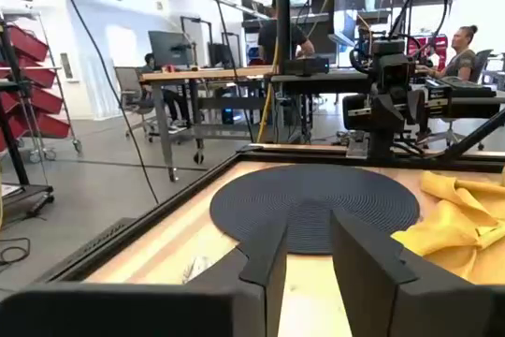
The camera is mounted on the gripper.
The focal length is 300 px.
<question>The cloth near column 497, row 234: does the gripper go up or down in its camera picture to point straight at it?</question>
<answer>Down</answer>
<question>What's the approach-axis offset to the cloth near column 497, row 234 from the fingertips in cm? Roughly is fine.</question>
<answer>~28cm</answer>
<question>How far left or right should I steer the arm to line up with the cloth near column 497, row 234 in cm? Roughly is fine.</question>
<answer>30cm to the right</answer>
